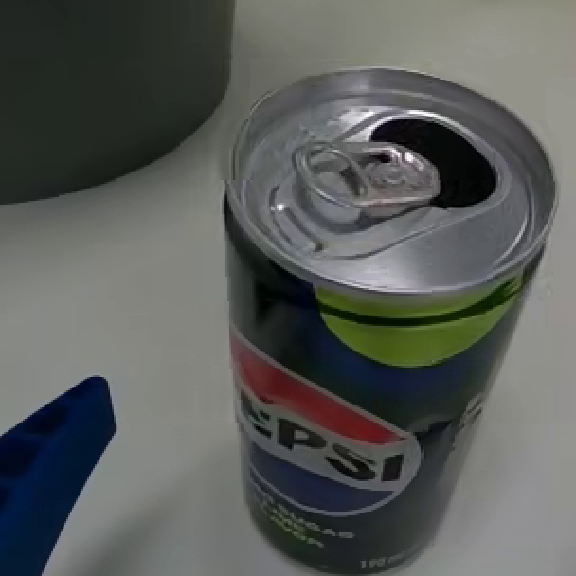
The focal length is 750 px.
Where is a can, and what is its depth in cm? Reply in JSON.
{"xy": [378, 266], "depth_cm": 10.3}
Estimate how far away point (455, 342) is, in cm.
10.8
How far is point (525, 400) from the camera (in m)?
0.208
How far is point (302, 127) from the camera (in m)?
0.123
